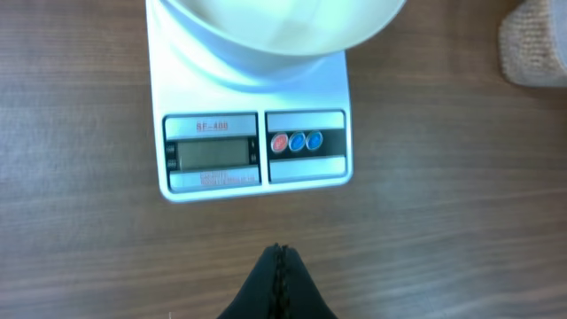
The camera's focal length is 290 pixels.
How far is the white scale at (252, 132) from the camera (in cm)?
22.3
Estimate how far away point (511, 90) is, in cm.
32.1
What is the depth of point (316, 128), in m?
0.232
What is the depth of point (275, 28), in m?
0.210
